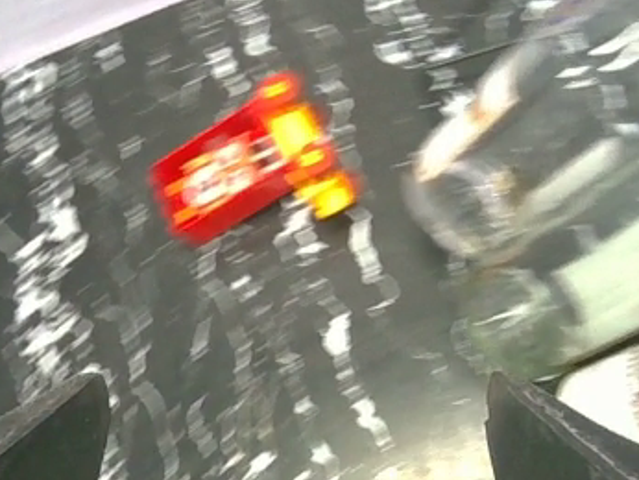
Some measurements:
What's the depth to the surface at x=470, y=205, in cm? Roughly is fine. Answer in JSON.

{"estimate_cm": 43}

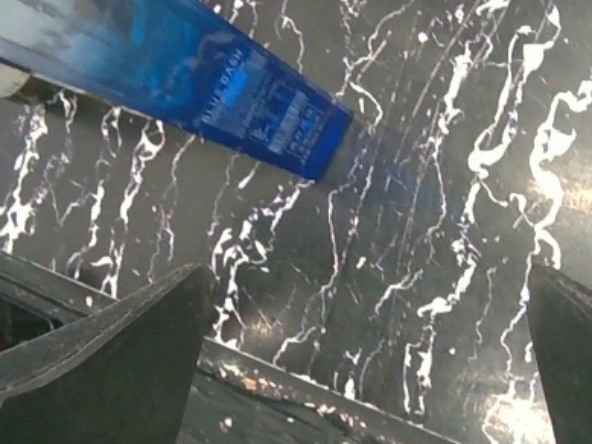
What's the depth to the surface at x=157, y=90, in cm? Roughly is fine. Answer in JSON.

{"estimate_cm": 27}

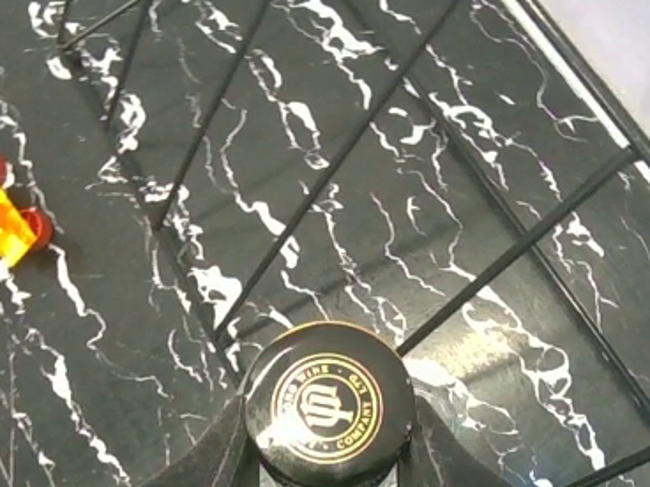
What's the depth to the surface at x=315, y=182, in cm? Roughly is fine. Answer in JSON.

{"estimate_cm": 46}

